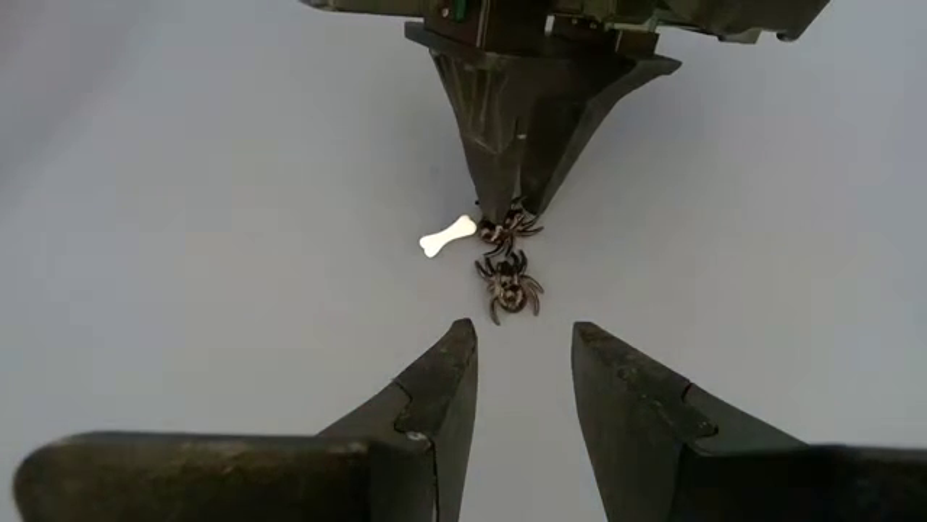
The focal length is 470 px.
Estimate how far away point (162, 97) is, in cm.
21.6
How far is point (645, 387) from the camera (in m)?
0.07
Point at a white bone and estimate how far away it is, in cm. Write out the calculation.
Position in the image: (448, 235)
Edge pixels: (423, 249), (472, 222)
Size in the image = √((472 − 423)² + (249 − 222)²) = 56 px
Actual size ≈ 2.5 cm
Depth = focal length × actual size / size in the image = 470 × 2.5 / 56 = 21.0 cm
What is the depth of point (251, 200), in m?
0.21
